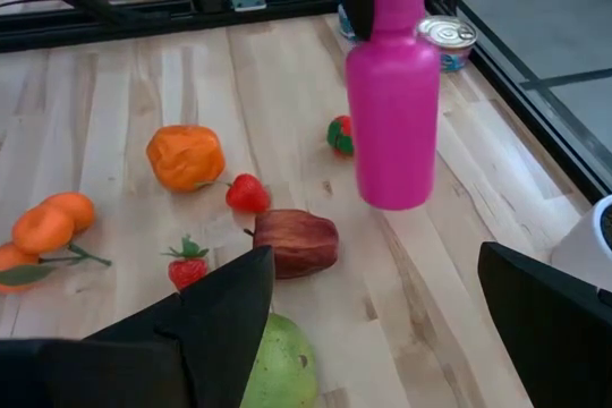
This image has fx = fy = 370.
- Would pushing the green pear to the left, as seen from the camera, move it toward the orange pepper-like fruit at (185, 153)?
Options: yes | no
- yes
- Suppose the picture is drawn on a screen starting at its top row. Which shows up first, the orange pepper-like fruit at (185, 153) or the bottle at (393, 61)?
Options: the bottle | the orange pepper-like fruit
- the bottle
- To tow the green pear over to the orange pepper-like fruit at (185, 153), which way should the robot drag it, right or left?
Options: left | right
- left
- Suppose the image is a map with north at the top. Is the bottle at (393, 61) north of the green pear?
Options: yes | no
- yes
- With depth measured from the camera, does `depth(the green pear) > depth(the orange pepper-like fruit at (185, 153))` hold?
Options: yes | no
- no
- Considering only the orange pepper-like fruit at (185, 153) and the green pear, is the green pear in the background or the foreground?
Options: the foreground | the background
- the foreground
